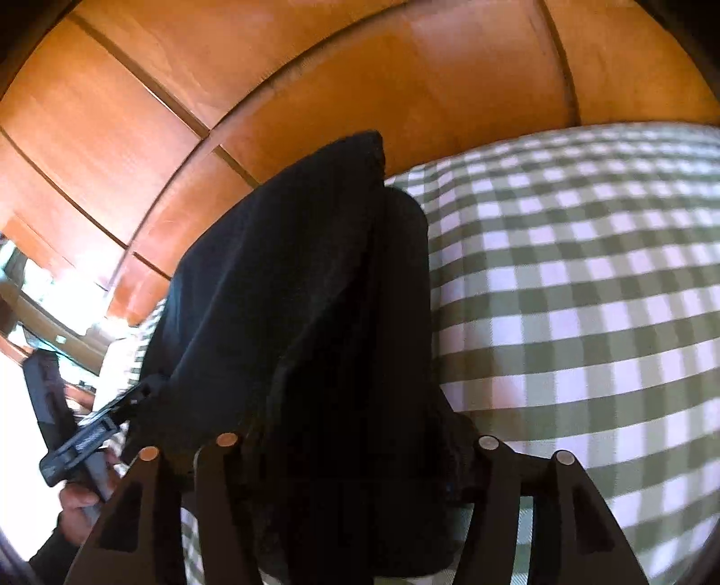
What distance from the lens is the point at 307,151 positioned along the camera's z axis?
0.272 meters

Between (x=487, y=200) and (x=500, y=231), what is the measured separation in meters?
0.039

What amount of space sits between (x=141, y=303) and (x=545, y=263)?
0.816 m

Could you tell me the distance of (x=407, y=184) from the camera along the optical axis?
0.823 feet

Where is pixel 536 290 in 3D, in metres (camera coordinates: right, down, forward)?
(0.100, -0.012, 0.129)

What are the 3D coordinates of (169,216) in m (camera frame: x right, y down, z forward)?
(-0.300, -0.153, 0.346)

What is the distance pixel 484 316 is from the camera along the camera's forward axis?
0.139 meters

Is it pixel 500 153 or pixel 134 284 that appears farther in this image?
pixel 134 284

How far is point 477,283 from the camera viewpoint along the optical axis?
0.151 m

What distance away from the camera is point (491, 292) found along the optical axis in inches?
5.66

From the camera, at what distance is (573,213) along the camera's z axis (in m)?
0.137

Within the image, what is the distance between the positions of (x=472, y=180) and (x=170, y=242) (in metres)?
0.470

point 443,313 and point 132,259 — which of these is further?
point 132,259

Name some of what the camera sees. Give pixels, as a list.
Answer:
- pants (293, 293)

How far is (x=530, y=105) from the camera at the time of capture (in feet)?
0.635

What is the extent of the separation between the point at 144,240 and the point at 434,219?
495 millimetres

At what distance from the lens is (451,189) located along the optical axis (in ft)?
0.689

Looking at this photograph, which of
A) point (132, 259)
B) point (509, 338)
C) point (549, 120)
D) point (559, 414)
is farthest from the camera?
point (132, 259)
